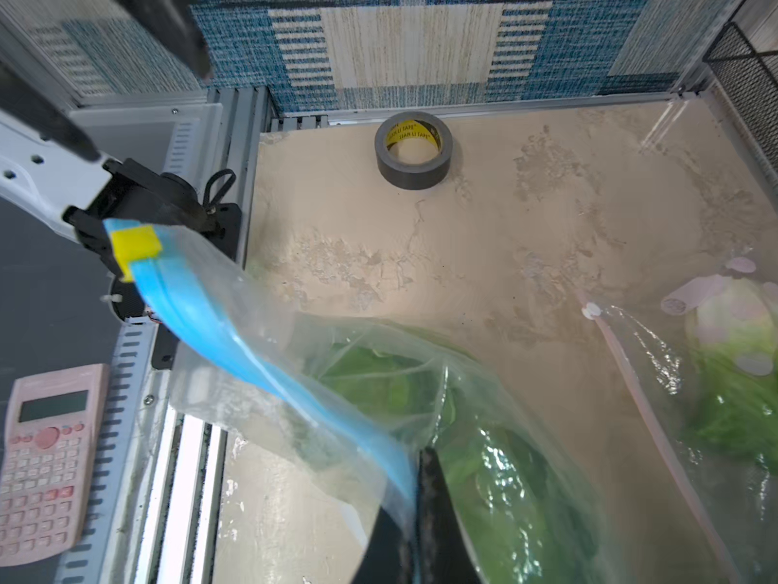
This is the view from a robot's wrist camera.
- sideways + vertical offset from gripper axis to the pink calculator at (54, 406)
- It's 36.0 cm to the left and 15.5 cm down.
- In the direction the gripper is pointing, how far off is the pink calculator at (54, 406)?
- Roughly 17.7 cm ahead of the tips.
